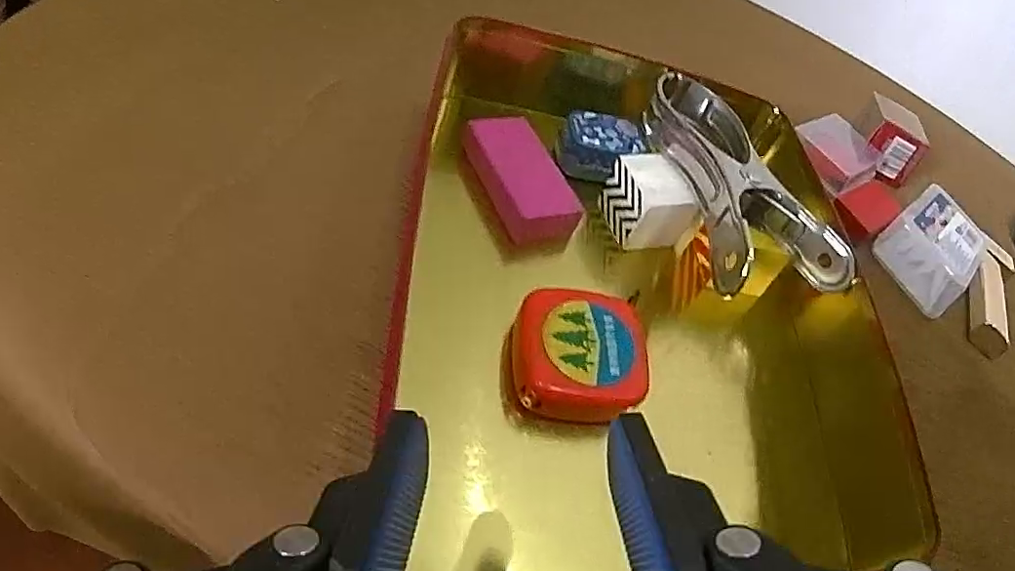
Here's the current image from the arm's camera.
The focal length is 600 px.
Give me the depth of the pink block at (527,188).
0.247 m.
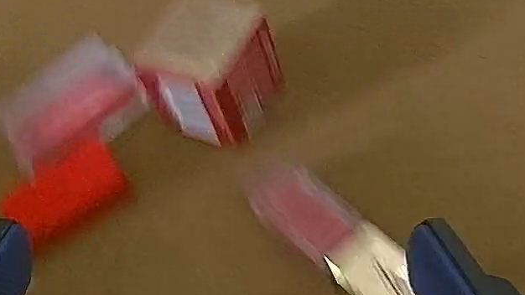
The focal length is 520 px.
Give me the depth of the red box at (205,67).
0.215 m.
